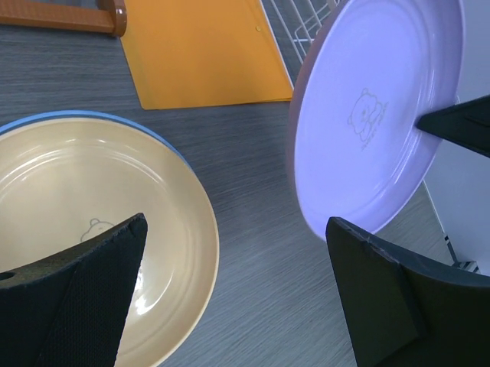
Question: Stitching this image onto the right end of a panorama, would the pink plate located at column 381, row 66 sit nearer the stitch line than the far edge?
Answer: No.

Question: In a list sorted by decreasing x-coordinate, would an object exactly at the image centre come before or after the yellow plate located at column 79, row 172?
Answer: Before.

